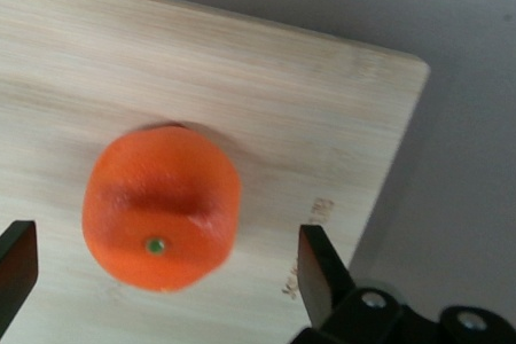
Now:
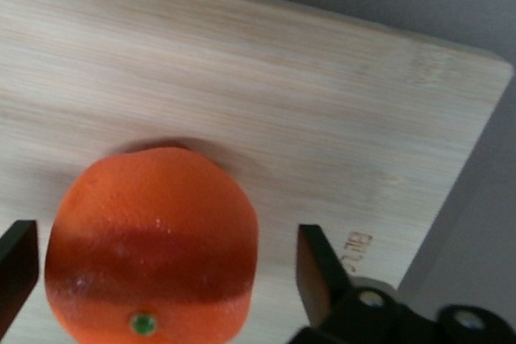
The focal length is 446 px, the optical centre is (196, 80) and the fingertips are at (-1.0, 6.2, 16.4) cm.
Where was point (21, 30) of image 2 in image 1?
[65, 40]
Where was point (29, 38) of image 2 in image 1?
[70, 46]
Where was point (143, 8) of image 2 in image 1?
[155, 24]
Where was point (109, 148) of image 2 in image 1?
[127, 130]
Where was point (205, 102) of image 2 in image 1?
[200, 94]
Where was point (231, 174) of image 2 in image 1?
[220, 150]
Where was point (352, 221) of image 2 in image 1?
[316, 189]
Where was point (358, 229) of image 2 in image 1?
[321, 196]
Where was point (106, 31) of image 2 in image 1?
[127, 41]
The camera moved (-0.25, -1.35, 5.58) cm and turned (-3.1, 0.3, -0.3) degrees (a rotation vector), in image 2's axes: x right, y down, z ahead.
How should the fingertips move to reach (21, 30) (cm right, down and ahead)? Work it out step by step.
Match in image 1: (65, 40)
Lens distortion: small
Without the rotation = (65, 40) rotated by (3.1, -0.3, 0.3) degrees = (62, 15)
Shift in x = 62 - 21 = 41 px
Pixels from centre = 62 - 196 = -134 px
Depth = (focal length · move right - pixels from centre · move ahead) / shift = (446 · (-0.25) - (-134) · 5.58) / 41 = (-111.5 - (-747.72)) / 41 = 636.22 / 41 = 15.5 cm
Right of the camera = (x - centre x) · depth / focal length = (21 - 196) · 15.5 / 446 = -6.1 cm
Down from the camera = (y - centre y) · depth / focal length = (30 - 80) · 15.5 / 446 = -1.7 cm
Offset = (right, down, depth) - fingertips = (-6.1, -1.7, 15.5) - (-1.0, 6.2, 16.4) = (-5.1, -7.9, -0.9) cm
Would the fingertips close on that exact spot? no
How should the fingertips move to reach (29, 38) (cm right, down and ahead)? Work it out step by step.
Match in image 1: (70, 46)
Lens distortion: small
Without the rotation = (70, 46) rotated by (3.1, -0.3, 0.3) degrees = (67, 21)
Shift in x = 67 - 29 = 38 px
Pixels from centre = 67 - 196 = -129 px
Depth = (focal length · move right - pixels from centre · move ahead) / shift = (446 · (-0.25) - (-129) · 5.58) / 38 = (-111.5 - (-719.82)) / 38 = 608.32 / 38 = 16.0 cm
Right of the camera = (x - centre x) · depth / focal length = (29 - 196) · 16.0 / 446 = -6.0 cm
Down from the camera = (y - centre y) · depth / focal length = (38 - 80) · 16.0 / 446 = -1.5 cm
Offset = (right, down, depth) - fingertips = (-6.0, -1.5, 16.0) - (-1.0, 6.2, 16.4) = (-5.0, -7.7, -0.4) cm
Would the fingertips close on that exact spot? no
